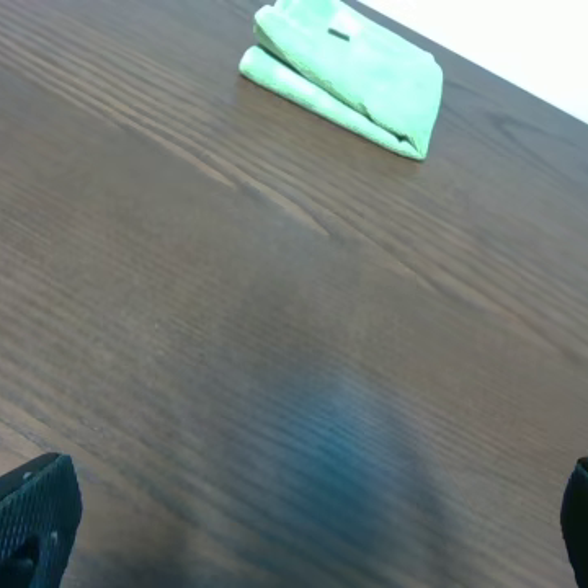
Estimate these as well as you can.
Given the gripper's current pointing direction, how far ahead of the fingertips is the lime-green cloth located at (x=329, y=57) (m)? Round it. 0.37 metres
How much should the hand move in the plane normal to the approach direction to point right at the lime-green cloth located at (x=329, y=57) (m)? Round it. right by 0.01 metres, up by 0.06 metres
